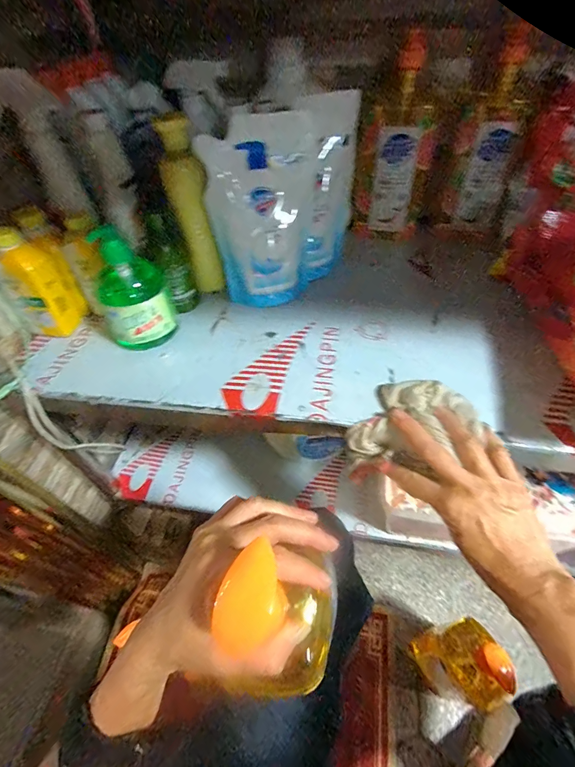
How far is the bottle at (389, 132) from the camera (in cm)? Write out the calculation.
Endpoints: (413, 27), (383, 236)
Actual span ≈ 31.7 cm
Span in the image = √((413 − 383)² + (236 − 27)²) = 211 px
Focal length ≈ 370 px
Distance = focal length × actual span / span in the image = 370 × 31.7 / 211 = 55.6 cm
